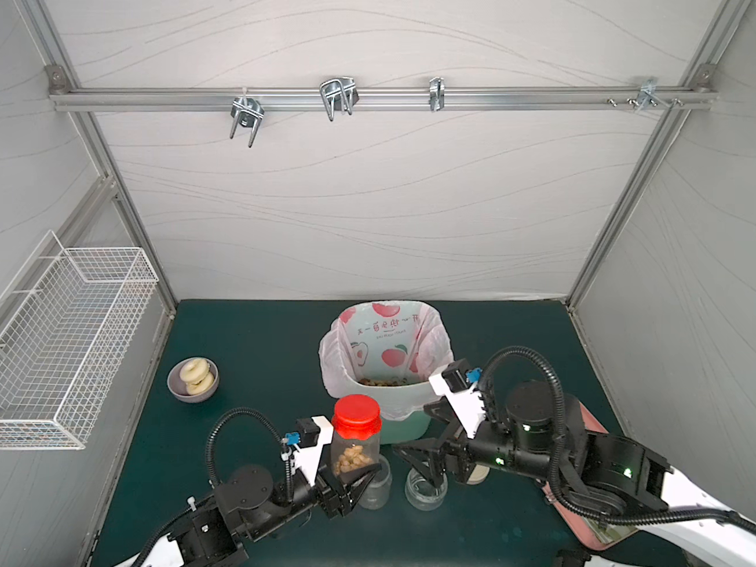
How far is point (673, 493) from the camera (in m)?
0.434
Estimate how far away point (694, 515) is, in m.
0.423
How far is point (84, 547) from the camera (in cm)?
85.7
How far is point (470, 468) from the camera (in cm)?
56.0
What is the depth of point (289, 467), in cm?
56.0
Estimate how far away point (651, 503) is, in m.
0.422
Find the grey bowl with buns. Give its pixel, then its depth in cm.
(193, 380), 98.5 cm
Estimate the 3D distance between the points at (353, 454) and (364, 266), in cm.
64.6
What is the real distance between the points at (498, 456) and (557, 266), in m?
0.850
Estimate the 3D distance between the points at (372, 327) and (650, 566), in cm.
59.9
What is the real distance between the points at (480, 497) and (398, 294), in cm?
63.0
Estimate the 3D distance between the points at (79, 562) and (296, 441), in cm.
62.3
